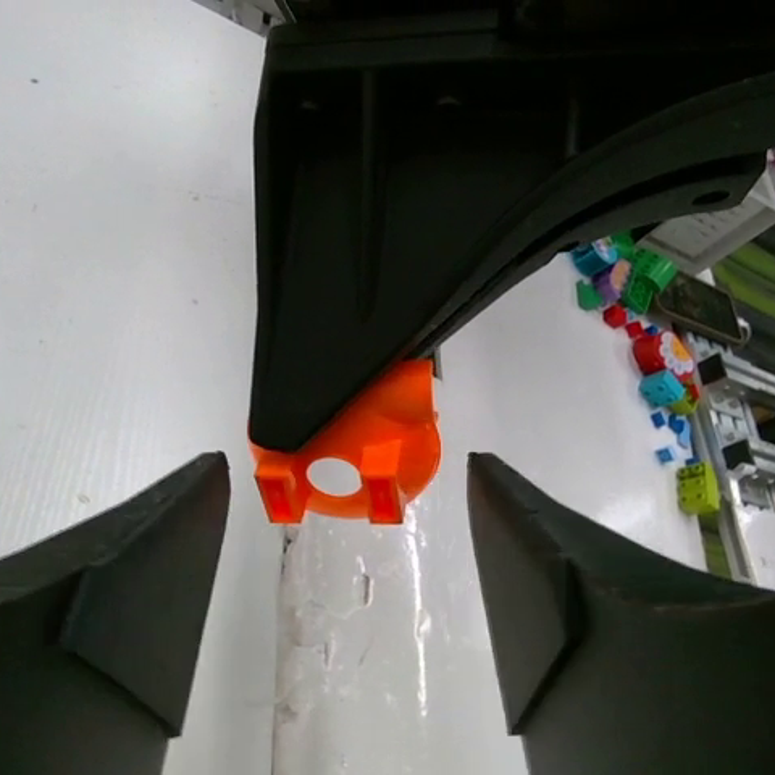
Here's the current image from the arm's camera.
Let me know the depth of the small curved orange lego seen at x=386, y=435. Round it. 14 cm
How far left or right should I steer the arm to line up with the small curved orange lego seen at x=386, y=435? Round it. right by 1 cm
